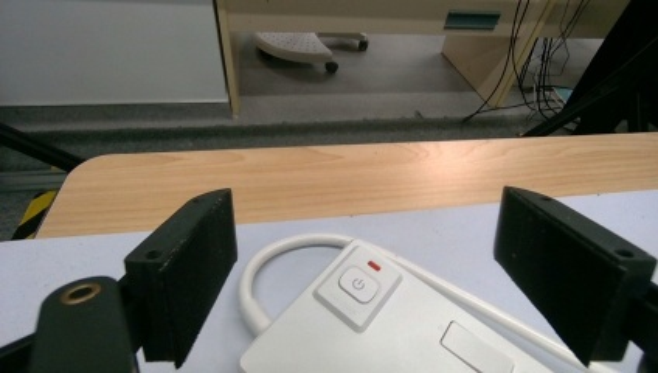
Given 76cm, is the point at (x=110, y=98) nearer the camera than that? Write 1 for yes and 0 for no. 0
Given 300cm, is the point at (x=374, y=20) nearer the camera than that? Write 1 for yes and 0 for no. 1
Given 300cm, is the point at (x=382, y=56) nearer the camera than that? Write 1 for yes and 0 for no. 1
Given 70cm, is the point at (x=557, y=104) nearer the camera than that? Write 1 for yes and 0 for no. 0
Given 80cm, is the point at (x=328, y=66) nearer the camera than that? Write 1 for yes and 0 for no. 0
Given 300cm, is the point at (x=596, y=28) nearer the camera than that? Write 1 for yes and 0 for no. 1
